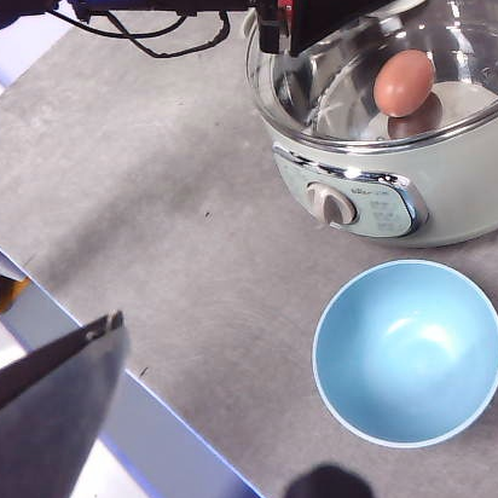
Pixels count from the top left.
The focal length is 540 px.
Prompt: If the photo were read like a map with north at the top, which of the steamer at pixel [492, 186] or the brown egg at pixel [404, 82] would be further north?
Response: the brown egg

Prompt: After turning the printed photo 180 degrees, which side of the brown egg at pixel [404, 82] is the steamer at pixel [492, 186] on, right or left?
Response: left

Prompt: If this image were displayed mirrored, would the steamer at pixel [492, 186] show up on the left or right half?
Response: left

